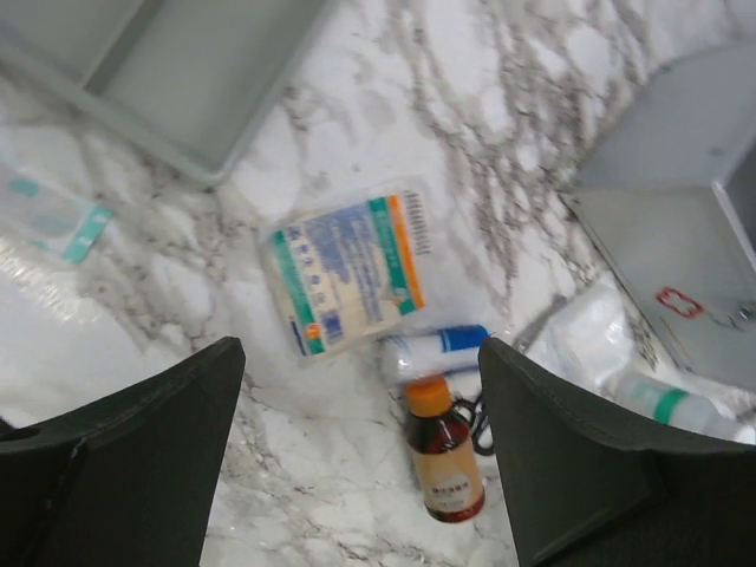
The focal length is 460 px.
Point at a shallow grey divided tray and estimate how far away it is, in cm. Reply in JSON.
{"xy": [182, 76], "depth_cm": 24.8}
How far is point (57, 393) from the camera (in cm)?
24.7
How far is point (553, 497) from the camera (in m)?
0.085
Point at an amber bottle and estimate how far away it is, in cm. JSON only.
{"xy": [437, 431], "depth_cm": 30.7}
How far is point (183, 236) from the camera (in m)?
0.262
